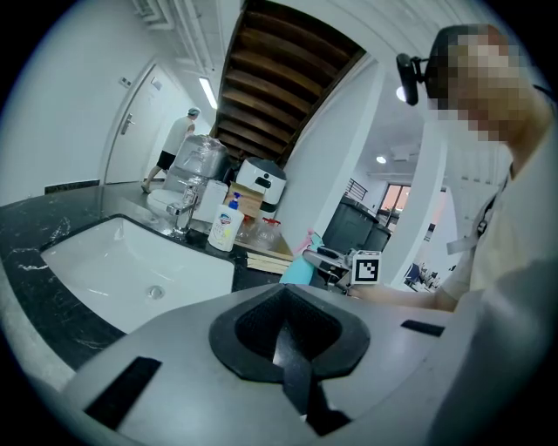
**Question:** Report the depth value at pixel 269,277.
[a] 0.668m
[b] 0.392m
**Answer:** b

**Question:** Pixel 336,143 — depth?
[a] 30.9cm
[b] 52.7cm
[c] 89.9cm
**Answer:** c

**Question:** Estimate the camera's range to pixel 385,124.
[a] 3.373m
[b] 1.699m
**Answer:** a

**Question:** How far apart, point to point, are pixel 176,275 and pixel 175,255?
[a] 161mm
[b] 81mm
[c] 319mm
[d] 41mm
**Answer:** b

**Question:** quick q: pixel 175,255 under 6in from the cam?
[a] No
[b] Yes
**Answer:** a

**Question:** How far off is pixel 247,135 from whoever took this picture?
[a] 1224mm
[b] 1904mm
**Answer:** b

